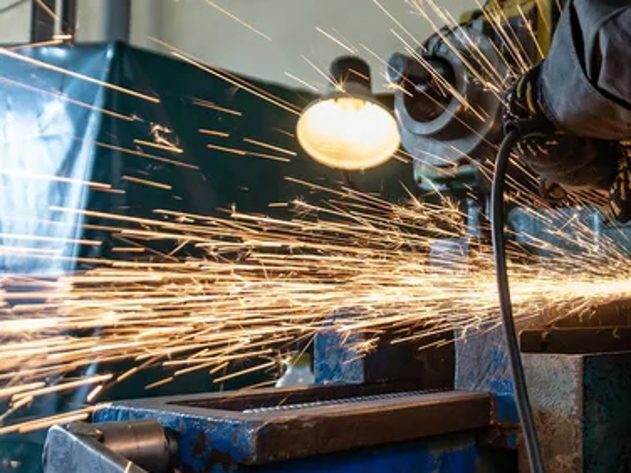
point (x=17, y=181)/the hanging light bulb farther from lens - point (x=17, y=181)
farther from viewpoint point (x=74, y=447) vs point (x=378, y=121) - point (x=378, y=121)
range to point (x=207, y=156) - 7.3 feet
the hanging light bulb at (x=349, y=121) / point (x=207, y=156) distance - 2.3 feet
